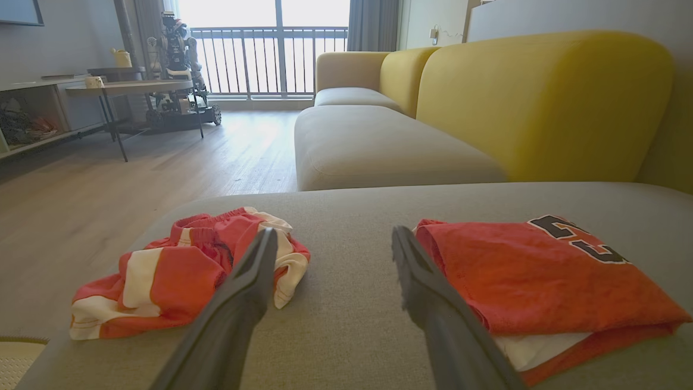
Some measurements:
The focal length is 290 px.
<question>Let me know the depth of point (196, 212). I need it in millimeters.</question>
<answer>482 millimeters</answer>
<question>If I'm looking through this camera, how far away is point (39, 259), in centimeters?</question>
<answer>93.6 centimeters</answer>
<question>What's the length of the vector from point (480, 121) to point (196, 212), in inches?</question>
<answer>38.5 inches</answer>
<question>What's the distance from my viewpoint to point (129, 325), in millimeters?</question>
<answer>231 millimeters</answer>
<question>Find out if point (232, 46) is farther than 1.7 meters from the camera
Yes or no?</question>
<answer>yes</answer>
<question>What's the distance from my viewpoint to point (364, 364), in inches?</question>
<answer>9.0 inches</answer>
